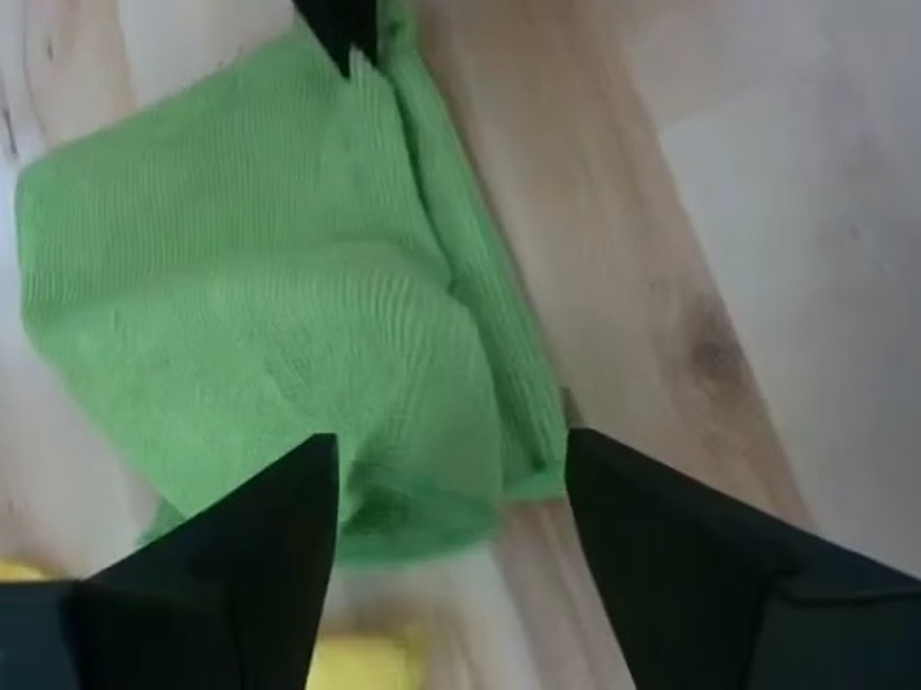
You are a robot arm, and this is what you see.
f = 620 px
the green cloth at (273, 298) lateral offset from jaws: Left: 45 mm
the green cloth at (273, 298) depth (from camera): 183 mm
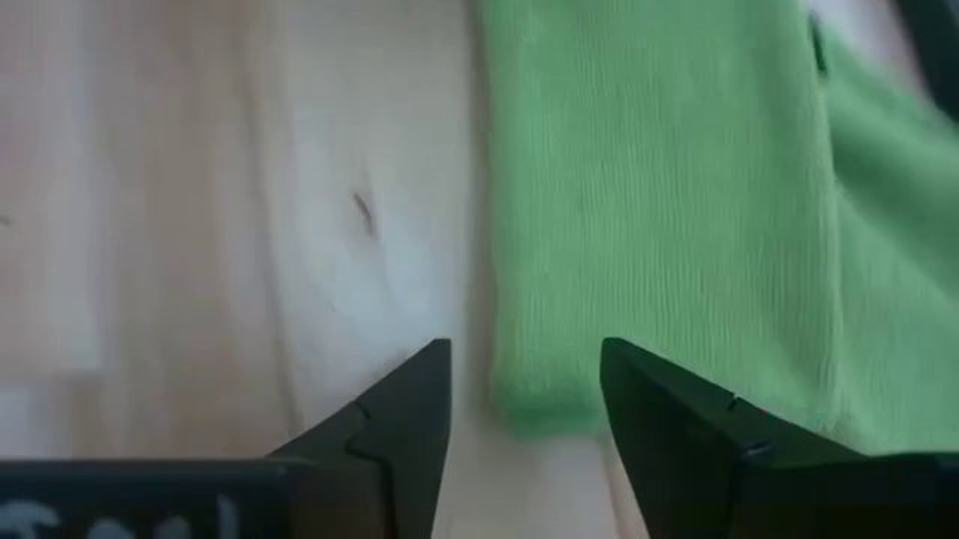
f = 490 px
the green towel at (727, 177) lateral offset from jaws: Right: 61 mm
the green towel at (727, 177) depth (from camera): 141 mm
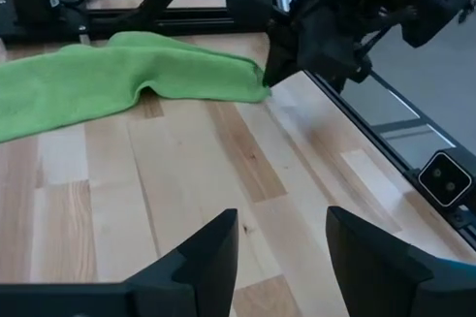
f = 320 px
the green towel at (7, 101) lateral offset from jaws: Left: 276 mm
the green towel at (7, 101) depth (from camera): 336 mm
